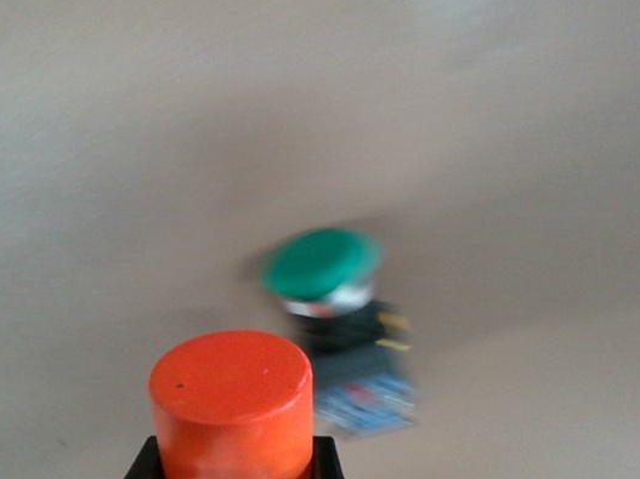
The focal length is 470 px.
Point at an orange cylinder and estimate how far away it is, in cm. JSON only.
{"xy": [231, 392], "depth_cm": 12.2}
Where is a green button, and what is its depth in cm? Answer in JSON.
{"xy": [322, 260], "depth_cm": 16.6}
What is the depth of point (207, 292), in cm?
19.9
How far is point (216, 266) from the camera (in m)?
0.193
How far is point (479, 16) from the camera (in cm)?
15.0
